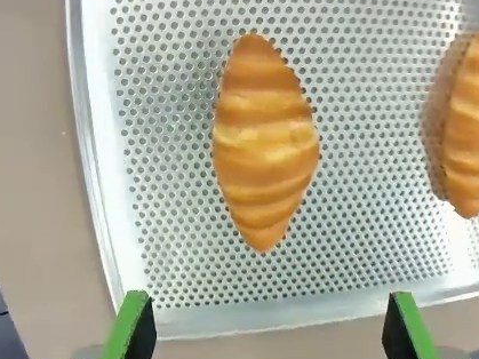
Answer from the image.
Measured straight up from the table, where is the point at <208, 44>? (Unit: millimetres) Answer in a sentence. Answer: It's 0 millimetres up.
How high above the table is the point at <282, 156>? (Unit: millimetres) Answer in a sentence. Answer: Its height is 49 millimetres.
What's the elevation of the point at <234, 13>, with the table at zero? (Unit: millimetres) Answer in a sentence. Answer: It's 0 millimetres up.
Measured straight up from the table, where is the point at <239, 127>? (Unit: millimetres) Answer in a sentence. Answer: It's 43 millimetres up.
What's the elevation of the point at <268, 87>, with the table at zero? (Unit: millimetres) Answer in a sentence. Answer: Its height is 38 millimetres.
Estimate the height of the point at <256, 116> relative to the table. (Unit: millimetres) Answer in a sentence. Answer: It's 43 millimetres up.
